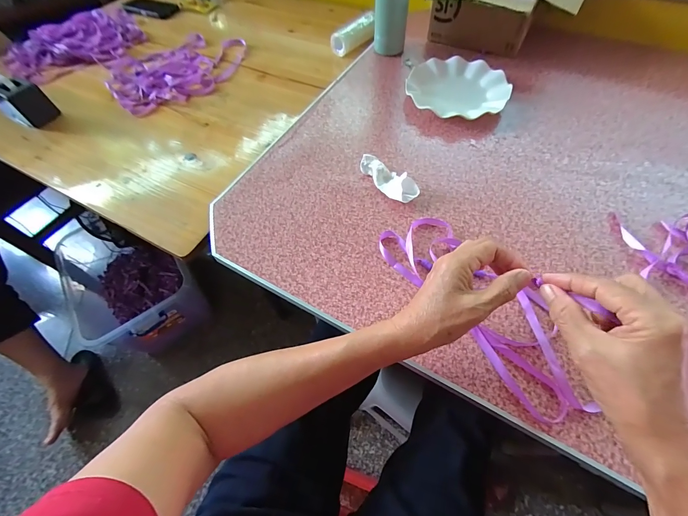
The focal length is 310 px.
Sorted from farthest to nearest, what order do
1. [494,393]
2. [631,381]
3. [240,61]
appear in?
[240,61], [494,393], [631,381]

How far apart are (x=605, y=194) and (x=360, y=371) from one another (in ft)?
1.477

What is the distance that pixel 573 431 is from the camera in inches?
12.00

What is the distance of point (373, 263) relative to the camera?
0.413m

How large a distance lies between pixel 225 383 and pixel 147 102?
24.18 inches

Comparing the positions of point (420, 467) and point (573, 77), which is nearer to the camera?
point (420, 467)

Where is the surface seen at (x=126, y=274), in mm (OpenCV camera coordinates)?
(-740, 56, 1060)

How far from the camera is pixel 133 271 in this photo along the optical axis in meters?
1.057

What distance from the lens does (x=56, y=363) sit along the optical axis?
3.186ft

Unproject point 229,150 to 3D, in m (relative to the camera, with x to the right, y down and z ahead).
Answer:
(-0.214, -0.200, 0.581)

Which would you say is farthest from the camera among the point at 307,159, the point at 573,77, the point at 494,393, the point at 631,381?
the point at 573,77

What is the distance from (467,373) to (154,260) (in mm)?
1114

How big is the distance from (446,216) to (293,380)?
30.7cm

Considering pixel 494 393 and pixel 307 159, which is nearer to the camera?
pixel 494 393

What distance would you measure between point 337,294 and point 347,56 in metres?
0.600

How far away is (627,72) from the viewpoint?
0.610 m

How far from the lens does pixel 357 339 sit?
0.949 ft

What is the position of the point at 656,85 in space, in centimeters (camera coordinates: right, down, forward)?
(58.2, -32.2, 57.9)

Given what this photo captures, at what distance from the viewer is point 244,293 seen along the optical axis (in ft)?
3.552

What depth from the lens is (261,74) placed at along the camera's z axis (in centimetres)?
68.7

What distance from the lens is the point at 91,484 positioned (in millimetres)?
202

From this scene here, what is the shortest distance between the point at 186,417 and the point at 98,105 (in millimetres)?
701

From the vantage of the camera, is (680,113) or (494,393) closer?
(494,393)
